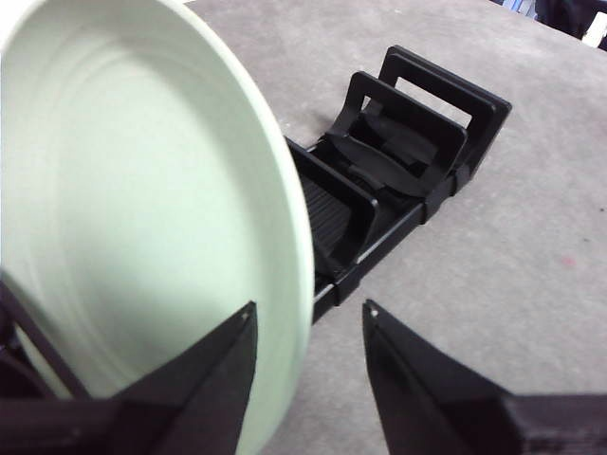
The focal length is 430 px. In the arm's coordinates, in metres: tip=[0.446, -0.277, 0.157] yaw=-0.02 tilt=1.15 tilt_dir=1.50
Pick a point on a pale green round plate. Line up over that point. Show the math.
Pale green round plate: at (155, 215)
Where the gripper would land: (310, 315)
Error right in the picture ≈ -0.065 m
Error up in the picture ≈ 0.060 m
Picture right, in the arm's axes = (cos(yaw), sin(yaw)) = (cos(-0.02), sin(-0.02)) = (1.000, -0.020)
Picture up, in the arm's axes = (-sin(yaw), cos(yaw)) = (0.020, 1.000)
Move = error right × picture right + error up × picture up = -0.065 × (1.000, -0.020) + 0.060 × (0.020, 1.000) = (-0.064, 0.061) m
Goal = tip + move = (0.446, -0.277) + (-0.064, 0.061) = (0.382, -0.216) m
Distance to move = √((-0.064)² + 0.061²) = 0.088 m
Already lined up (within 0.02 m)? 0.088 ≥ 0.02, so no
